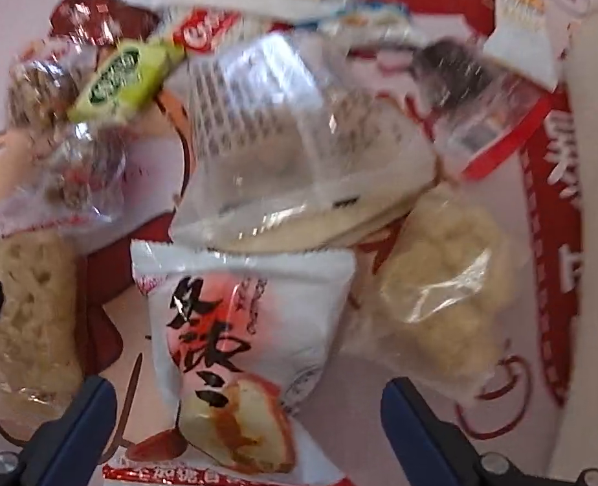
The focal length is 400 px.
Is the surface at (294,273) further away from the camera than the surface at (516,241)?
Nope.

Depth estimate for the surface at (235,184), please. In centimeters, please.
14.0

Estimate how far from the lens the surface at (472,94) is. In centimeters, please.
20.2

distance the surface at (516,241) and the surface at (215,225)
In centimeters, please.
15.1

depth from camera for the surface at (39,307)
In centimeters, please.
15.0

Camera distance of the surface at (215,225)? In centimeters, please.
14.5

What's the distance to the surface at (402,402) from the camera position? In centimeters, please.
9.9

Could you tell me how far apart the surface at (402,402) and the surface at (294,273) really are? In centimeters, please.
6.7

